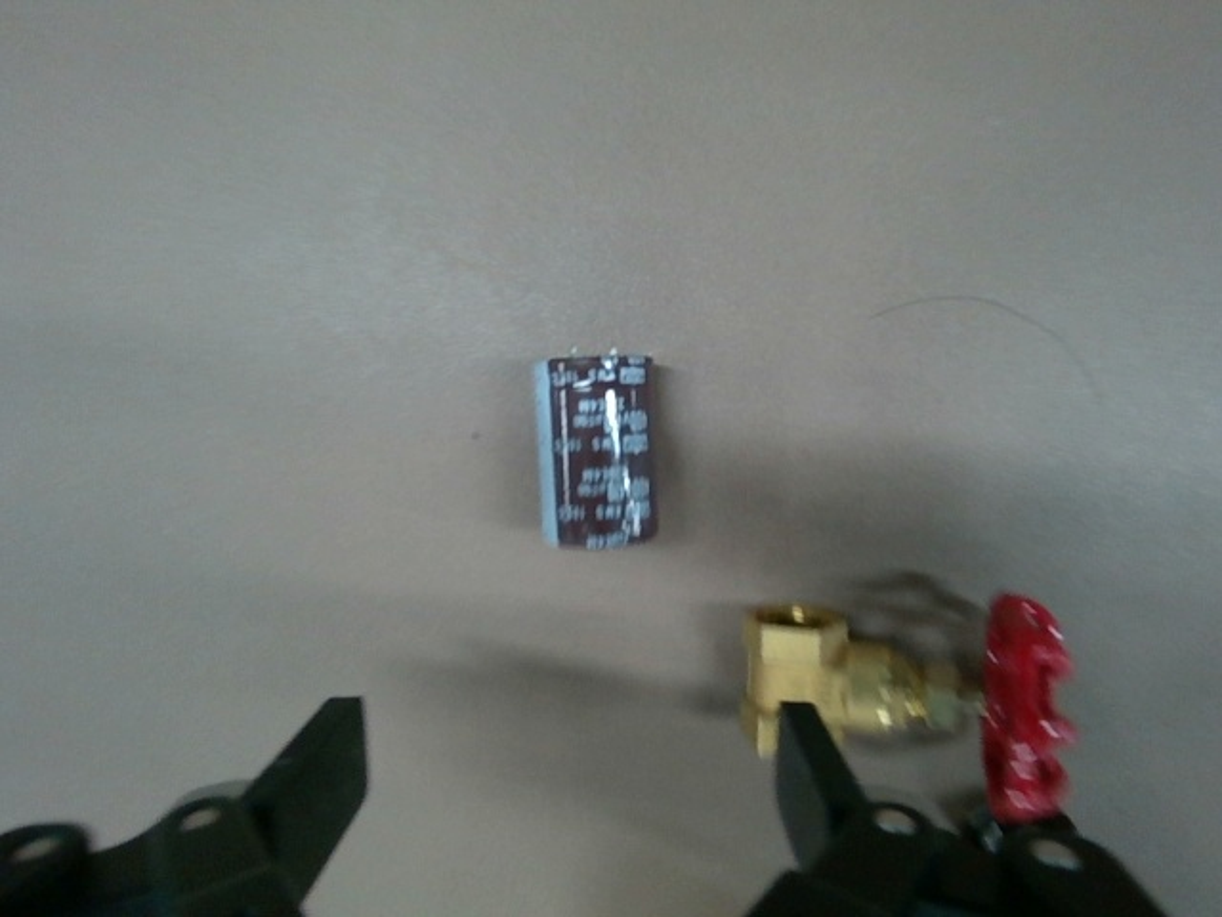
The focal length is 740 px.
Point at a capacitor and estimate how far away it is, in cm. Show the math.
Location: (598, 451)
Edges: (593, 356), (598, 549)
Apparent size = sqrt((598 - 593)^2 + (549 - 356)^2) = 193 px
Actual size ≈ 4.6 cm
Distance from the camera = focal length * actual size / apparent size = 740 * 4.6 / 193 = 17.6 cm
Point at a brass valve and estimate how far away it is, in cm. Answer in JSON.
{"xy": [898, 684], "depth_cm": 17.9}
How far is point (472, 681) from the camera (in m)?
0.21
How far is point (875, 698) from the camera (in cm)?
17.8
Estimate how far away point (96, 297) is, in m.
0.21
